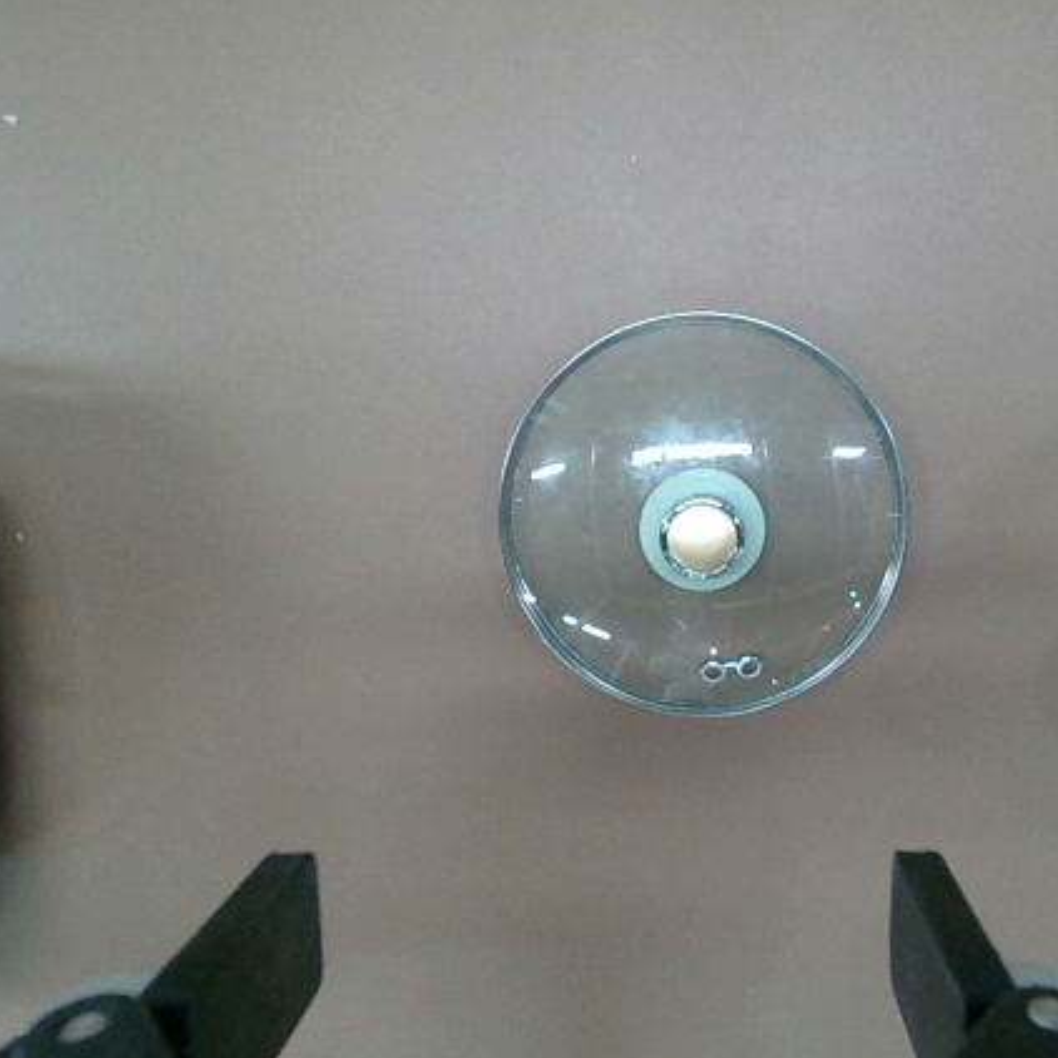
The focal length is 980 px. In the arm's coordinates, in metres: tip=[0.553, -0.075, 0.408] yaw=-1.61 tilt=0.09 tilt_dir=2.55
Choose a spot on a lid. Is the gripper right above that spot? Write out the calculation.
Lid: pixel (705, 515)
Spot straight below the gripper: (686, 497)
Gap right in the picture: about 0.010 m
Gap up in the picture: about -0.011 m
Picture right, in the arm's axes = (cos(yaw), sin(yaw)) = (cos(-1.61), sin(-1.61)) = (-0.039, -0.999)
Picture up, in the arm's axes = (-sin(yaw), cos(yaw)) = (0.999, -0.039)
Move = gap right * picture right + gap up * picture up = 0.010 * (-0.039, -0.999) + (-0.011) * (0.999, -0.039) = (-0.011, -0.010) m
Goal = tip + move = (0.553, -0.075) + (-0.011, -0.010) = (0.542, -0.085) m
Length of the move = sqrt((-0.011)^2 + (-0.010)^2) = 0.015 m
Lined up (within 0.02 m)? 0.015 < 0.02, so yes
